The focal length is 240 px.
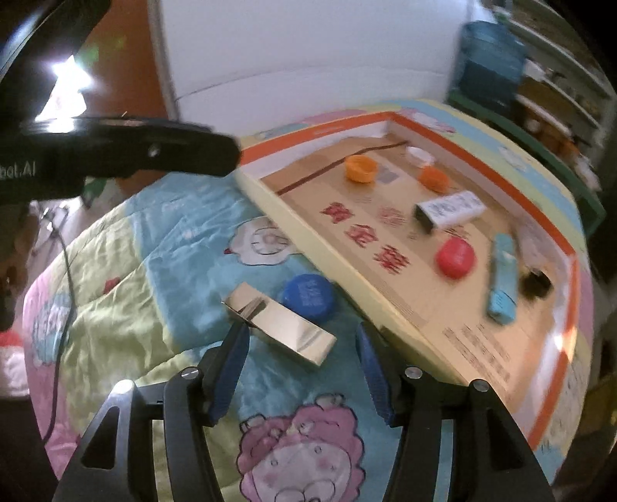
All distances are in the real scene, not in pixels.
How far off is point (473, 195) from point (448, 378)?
0.171m

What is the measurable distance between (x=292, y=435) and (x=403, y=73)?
64.9cm

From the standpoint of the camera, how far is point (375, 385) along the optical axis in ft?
0.273

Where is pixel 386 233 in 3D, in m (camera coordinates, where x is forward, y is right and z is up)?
(0.167, 0.060, 0.022)

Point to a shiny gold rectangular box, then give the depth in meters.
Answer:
[278, 322], 0.116 meters

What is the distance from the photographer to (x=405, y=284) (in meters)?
0.144

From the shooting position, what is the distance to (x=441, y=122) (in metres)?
0.345

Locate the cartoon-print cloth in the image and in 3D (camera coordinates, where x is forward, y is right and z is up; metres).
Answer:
[185, 247], at (0.164, -0.090, 0.012)

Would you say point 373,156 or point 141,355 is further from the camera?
point 373,156

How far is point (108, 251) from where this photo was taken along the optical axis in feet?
0.533

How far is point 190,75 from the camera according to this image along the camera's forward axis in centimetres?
17.1

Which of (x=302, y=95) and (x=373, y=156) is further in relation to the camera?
(x=302, y=95)

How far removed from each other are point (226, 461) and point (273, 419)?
1.46 inches

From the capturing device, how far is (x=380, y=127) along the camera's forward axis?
26.4cm

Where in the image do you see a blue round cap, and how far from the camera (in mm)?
[308,297], 128 mm

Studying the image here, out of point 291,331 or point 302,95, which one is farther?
point 302,95

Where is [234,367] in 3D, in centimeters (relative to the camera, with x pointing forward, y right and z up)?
(9.0, -2.9, -4.3)

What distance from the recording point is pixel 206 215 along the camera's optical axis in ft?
0.598

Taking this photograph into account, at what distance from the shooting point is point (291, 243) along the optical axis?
163mm
